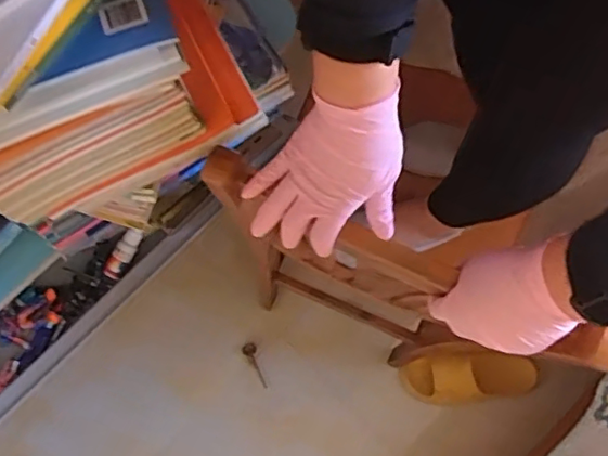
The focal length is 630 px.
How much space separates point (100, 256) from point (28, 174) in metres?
0.285

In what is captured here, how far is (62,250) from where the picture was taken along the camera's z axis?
654 mm

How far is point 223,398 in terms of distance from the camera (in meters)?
1.322

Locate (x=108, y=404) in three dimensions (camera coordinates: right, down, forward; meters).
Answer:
(-0.412, 0.366, 1.263)

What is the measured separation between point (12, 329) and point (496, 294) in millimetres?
542

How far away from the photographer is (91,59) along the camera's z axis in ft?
1.474

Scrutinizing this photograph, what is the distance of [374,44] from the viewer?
1.344ft

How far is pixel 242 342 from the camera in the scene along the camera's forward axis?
53.33 inches

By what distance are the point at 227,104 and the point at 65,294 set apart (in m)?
0.363

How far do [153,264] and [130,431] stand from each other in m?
0.662

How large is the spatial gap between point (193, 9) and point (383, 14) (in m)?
0.233

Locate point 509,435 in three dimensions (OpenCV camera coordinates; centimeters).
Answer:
(40.0, 42.0, 132.9)

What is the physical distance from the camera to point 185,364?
132.3cm

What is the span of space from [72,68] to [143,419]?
99.1 cm

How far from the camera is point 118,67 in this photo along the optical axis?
0.453 meters

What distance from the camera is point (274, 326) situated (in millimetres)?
1359

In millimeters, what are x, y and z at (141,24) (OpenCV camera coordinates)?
(-123, -150, 460)

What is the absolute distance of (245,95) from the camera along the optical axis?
1.845 ft
